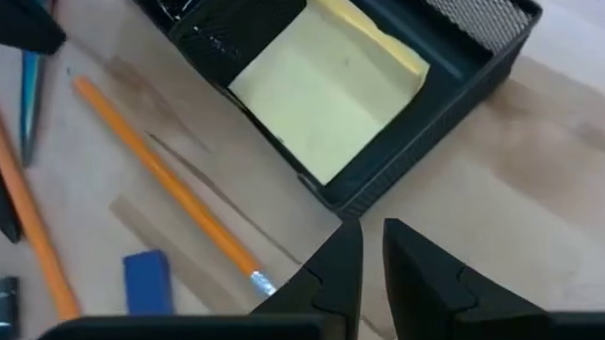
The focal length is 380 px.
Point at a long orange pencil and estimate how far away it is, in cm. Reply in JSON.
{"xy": [36, 233], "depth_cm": 20.1}
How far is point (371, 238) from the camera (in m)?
0.173
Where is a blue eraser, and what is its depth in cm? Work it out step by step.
Location: (148, 279)
Edges: (126, 286), (170, 281)
Apparent size = sqrt((170 - 126)^2 + (286 - 281)^2) = 44 px
Actual size: about 2.1 cm
Distance from the camera = focal length * actual size / apparent size = 380 * 2.1 / 44 = 18.1 cm
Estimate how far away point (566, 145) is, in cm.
16.7
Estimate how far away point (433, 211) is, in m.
0.171
